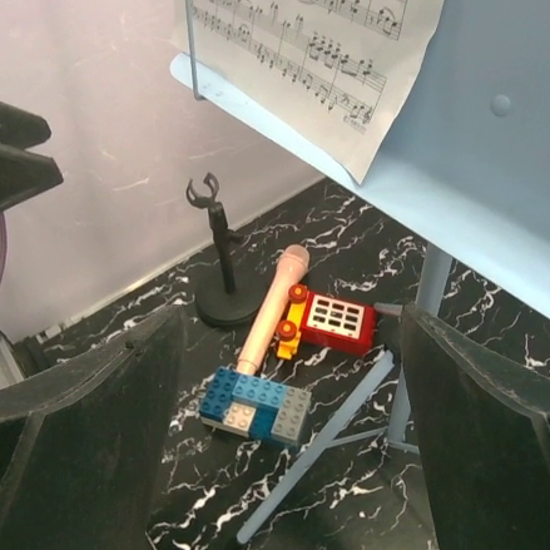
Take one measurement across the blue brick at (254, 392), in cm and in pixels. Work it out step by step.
Physical size: about 6.4 cm
Edges: (234, 387), (282, 400)
Apparent size = sqrt((282 - 234)^2 + (400 - 387)^2) = 50 px
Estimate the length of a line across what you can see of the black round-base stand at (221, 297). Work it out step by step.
Physical size: about 10.3 cm
Edges: (196, 294), (260, 303)
Apparent size = sqrt((260 - 196)^2 + (303 - 294)^2) = 65 px
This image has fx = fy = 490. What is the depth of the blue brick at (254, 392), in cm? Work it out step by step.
Depth = focal length * physical size / apparent size = 490 * 6.4 / 50 = 62.7 cm
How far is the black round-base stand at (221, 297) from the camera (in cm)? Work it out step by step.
Depth = focal length * physical size / apparent size = 490 * 10.3 / 65 = 77.6 cm
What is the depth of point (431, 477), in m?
0.117
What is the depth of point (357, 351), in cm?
68.3
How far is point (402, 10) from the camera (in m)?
0.212
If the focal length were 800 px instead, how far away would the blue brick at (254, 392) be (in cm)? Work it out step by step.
Depth = focal length * physical size / apparent size = 800 * 6.4 / 50 = 102.4 cm
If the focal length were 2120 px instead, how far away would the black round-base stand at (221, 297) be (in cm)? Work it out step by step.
Depth = focal length * physical size / apparent size = 2120 * 10.3 / 65 = 335.9 cm
